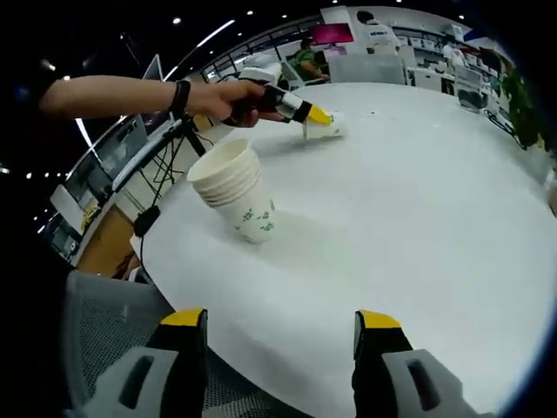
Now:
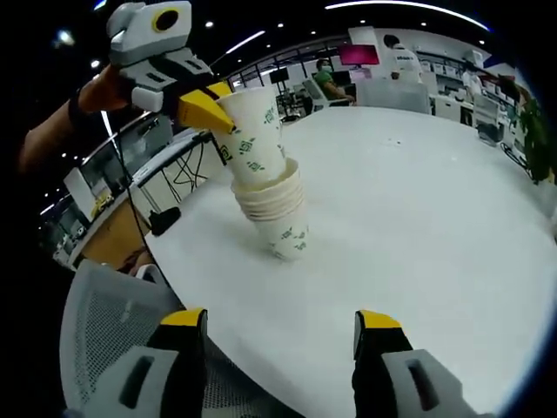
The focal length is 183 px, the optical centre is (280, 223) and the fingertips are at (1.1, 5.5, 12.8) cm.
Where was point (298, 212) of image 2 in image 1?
[255, 192]
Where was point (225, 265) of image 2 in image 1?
[202, 256]
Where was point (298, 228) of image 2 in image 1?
[261, 208]
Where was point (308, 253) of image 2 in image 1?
[279, 234]
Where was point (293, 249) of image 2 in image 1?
[261, 231]
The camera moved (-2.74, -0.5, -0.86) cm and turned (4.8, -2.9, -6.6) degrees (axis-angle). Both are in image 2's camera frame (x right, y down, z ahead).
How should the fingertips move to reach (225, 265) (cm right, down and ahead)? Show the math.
In image 1: (202, 256)
Lens distortion: too large to triangulate
Estimated depth ≈ 26.7 cm
Right of the camera ≈ -8.3 cm
Down from the camera ≈ 6.4 cm
From the fingertips = (right, down, depth) − fingertips = (-8.3, 6.4, 26.7) − (1.1, 5.5, 12.8) = (-9.4, 0.9, 13.9) cm
If I closed now, would that point be between the fingertips? no
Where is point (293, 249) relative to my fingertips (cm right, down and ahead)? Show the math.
In image 1: (261, 231)
Lens distortion: small
Without the rotation = (261, 231) rotated by (-4.8, 2.9, 6.6) degrees = (269, 245)
Shift in x = 269 − 293 = -24 px
Pixels from centre = 269 − 280 = -11 px
Depth = (focal length × move right − pixels from centre × move ahead) ÷ shift = (183 × (-2.74) − (-11) × (-0.86)) ÷ (-24) = (-501.42 − 9.46) ÷ (-24) = -510.88 ÷ (-24) = 21.3 cm
Right of the camera = (x − centre x) × depth ÷ focal length = (293 − 280) × 21.3 ÷ 183 = 1.5 cm
Down from the camera = (y − centre y) × depth ÷ focal length = (249 − 223) × 21.3 ÷ 183 = 3.0 cm
From the fingertips = (right, down, depth) − fingertips = (1.5, 3.0, 21.3) − (1.1, 5.5, 12.8) = (0.4, -2.5, 8.5) cm
If I closed now, would that point be between the fingertips? no
